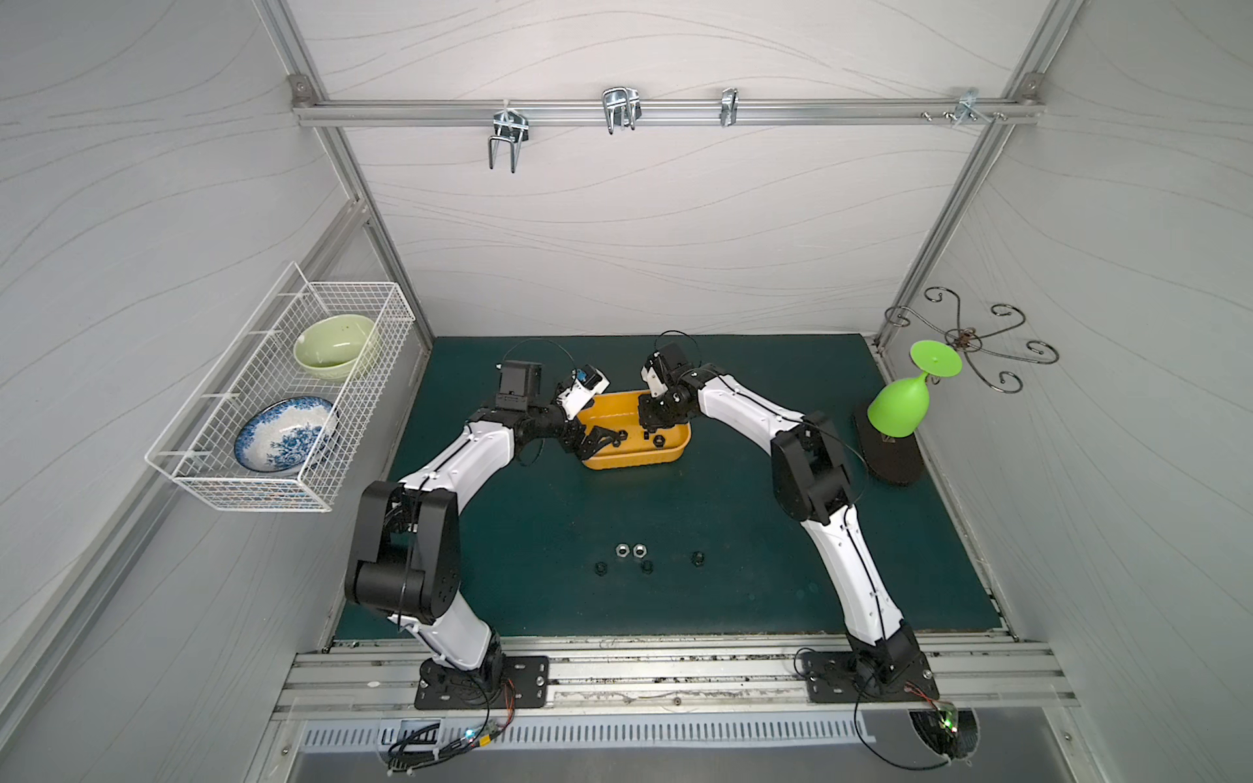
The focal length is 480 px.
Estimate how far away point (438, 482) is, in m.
0.509
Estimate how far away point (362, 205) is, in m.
0.942
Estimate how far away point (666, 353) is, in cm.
86.0
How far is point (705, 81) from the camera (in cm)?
80.6
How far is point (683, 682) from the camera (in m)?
0.763
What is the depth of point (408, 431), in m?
1.067
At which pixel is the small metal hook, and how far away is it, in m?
(727, 115), 0.791 m
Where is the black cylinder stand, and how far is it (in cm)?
(906, 459), 99.8 cm
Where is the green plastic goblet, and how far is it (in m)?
(899, 408), 0.803 m
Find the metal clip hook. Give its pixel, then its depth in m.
(622, 106), 0.771 m
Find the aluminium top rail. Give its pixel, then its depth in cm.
(912, 111), 81.1 cm
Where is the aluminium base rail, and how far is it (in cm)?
(592, 675), 76.4 cm
